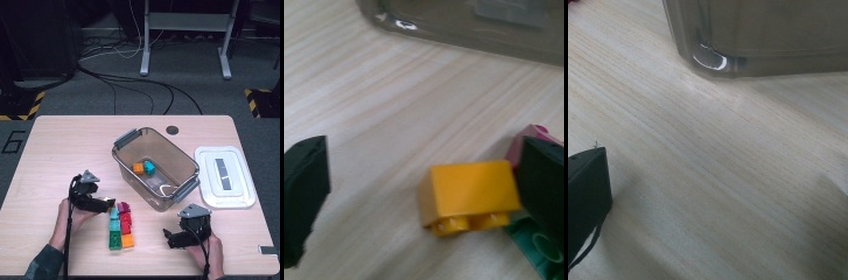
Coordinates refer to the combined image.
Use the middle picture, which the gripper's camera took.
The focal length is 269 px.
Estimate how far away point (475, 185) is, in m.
0.10
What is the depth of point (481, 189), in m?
0.10
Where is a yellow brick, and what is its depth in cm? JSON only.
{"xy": [470, 191], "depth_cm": 9.8}
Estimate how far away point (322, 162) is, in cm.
8.7
